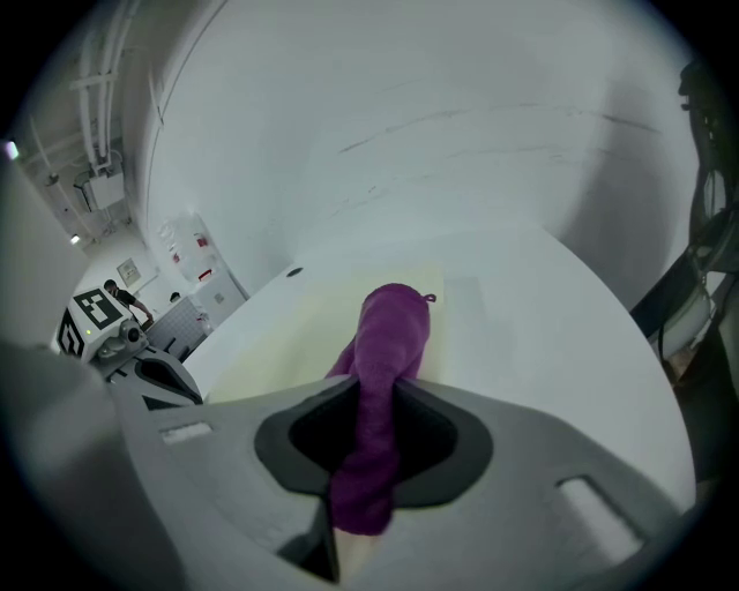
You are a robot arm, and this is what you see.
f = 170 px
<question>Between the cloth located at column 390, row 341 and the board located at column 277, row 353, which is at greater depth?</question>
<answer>The board</answer>
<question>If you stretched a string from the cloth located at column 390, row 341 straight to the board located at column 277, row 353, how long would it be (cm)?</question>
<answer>26.5 centimeters</answer>
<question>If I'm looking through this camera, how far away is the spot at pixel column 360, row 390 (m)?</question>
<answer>0.097 meters</answer>
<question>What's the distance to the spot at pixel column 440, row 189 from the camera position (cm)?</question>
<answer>40.6 centimeters</answer>
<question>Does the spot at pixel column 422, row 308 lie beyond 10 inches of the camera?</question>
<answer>No</answer>
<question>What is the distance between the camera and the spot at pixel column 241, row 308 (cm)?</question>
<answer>50.7 centimeters</answer>
